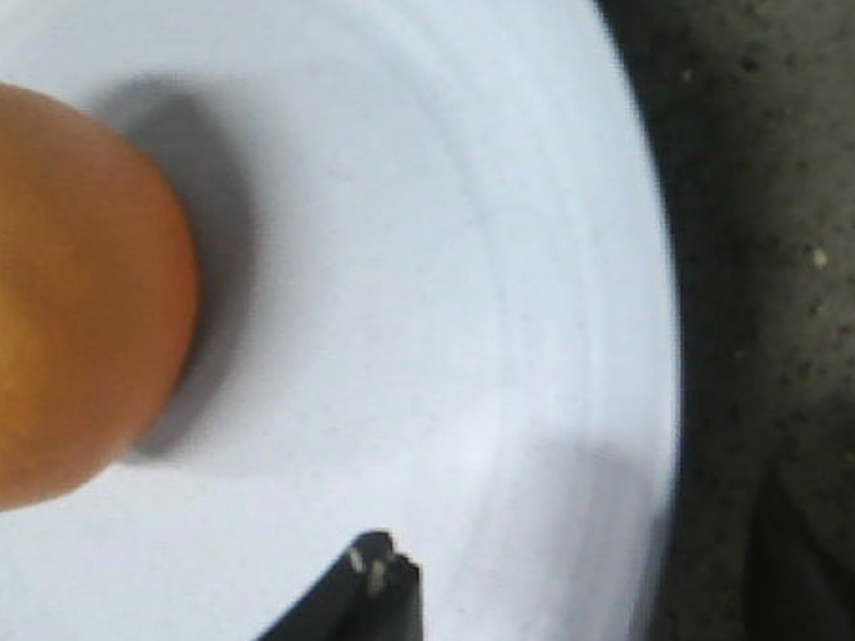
Query: How far in front of the end effector tip, along its axis, is the plate at (526,287), in centimeters? Reply in plain English.
Result: In the pointing direction, the distance still to close between the jaws and the plate at (526,287) is 5.1 cm.
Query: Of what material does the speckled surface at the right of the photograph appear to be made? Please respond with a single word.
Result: Stone
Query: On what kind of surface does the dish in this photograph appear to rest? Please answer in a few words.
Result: A dark, speckled surface
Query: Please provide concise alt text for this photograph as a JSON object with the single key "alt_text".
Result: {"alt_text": "A rounded orange object, partly out of frame, on a white plate, with a dark gripper tip at the lower edge."}
